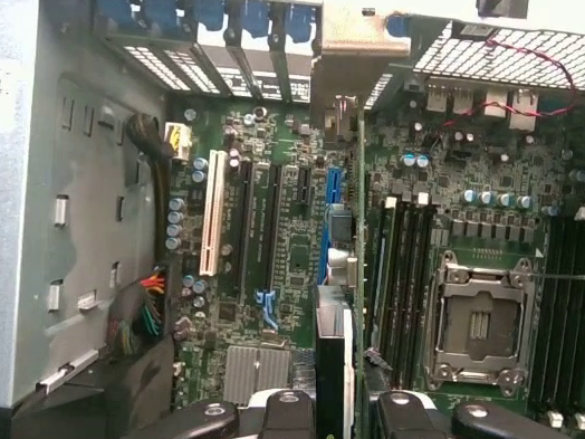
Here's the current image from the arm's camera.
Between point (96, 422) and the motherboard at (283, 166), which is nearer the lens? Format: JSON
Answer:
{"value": "point (96, 422)"}
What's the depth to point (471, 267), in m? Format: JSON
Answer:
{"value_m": 0.307}
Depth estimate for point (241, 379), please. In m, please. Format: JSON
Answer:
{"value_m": 0.312}
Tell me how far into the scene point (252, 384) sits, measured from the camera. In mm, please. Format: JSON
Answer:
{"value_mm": 312}
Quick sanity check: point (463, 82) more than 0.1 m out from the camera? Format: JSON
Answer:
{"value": true}
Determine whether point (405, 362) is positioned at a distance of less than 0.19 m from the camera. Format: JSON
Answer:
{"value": false}
